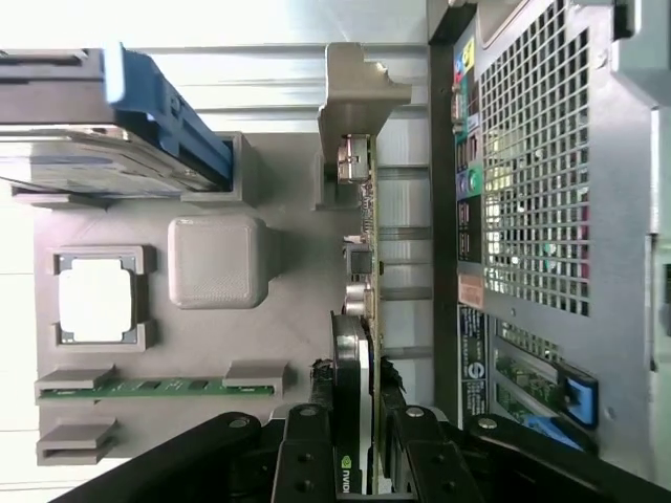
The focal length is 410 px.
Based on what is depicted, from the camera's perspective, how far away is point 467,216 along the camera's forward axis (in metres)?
0.242

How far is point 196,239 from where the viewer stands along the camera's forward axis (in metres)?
0.126

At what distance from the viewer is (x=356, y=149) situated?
0.441 ft

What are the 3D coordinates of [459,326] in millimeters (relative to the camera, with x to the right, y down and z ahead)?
(79, 44, 259)

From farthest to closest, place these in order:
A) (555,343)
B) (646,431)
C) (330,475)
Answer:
(555,343)
(646,431)
(330,475)

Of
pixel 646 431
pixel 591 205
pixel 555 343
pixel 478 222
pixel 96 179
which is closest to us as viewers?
pixel 646 431

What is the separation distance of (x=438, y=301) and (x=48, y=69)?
0.222m

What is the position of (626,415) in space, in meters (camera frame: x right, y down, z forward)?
(0.083, 0.046, 0.116)

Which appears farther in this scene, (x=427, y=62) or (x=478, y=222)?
(x=427, y=62)

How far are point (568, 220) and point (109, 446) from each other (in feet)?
0.925

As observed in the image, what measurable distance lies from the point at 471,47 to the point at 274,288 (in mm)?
184

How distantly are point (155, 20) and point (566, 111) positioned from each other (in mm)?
256

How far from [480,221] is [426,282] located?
0.065 meters

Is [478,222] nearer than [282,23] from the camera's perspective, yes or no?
Yes

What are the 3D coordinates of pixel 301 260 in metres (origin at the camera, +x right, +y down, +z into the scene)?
(-0.021, 0.003, 0.268)

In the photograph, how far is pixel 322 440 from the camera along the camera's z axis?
9.1cm

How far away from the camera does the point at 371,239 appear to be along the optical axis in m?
0.140

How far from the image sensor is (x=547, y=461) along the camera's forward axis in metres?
0.085

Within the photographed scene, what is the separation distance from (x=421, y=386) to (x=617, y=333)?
0.559ft

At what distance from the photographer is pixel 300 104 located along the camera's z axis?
270 mm

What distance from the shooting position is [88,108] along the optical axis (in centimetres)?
11.3

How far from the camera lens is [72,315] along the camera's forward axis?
246 mm

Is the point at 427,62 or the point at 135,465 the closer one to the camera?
the point at 135,465
